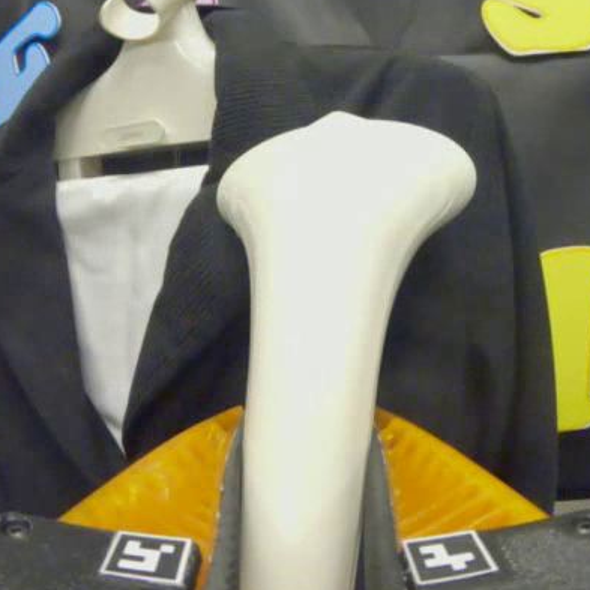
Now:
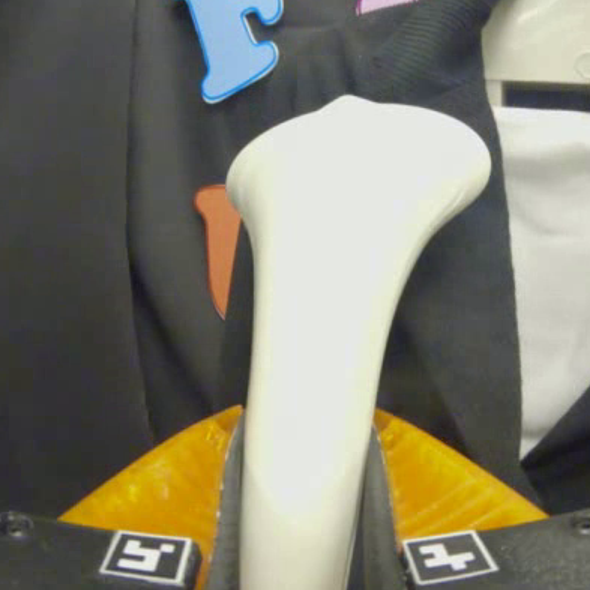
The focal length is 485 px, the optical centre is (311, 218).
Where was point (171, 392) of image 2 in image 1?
[22, 437]
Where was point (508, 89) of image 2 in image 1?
[70, 165]
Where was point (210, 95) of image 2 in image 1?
hidden
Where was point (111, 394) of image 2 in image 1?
out of view
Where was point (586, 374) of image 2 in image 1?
[143, 381]
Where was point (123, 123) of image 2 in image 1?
out of view
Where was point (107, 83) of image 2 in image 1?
out of view
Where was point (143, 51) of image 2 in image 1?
out of view
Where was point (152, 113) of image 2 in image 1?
out of view
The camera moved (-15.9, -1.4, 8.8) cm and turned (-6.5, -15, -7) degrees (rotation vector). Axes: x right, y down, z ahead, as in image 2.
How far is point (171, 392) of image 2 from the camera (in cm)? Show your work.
Same point in image 1: (22, 437)
Lens distortion: too large to triangulate
Estimated depth ≈ 81.1 cm
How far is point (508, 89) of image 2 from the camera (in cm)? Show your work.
Same point in image 1: (70, 165)
Lens distortion: too large to triangulate
Estimated depth ≈ 20.6 cm
